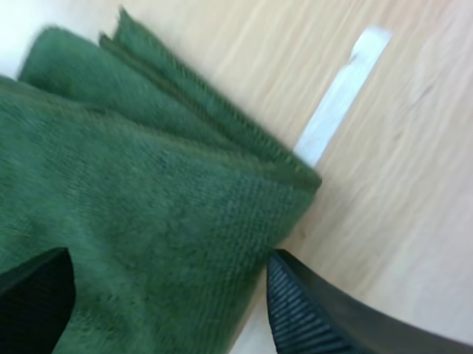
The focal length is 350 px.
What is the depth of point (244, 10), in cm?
13.7
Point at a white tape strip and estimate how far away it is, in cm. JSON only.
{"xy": [347, 84], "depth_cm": 12.3}
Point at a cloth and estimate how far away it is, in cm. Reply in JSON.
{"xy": [109, 156], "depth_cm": 13.2}
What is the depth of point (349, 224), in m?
0.119
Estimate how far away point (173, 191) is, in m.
0.125
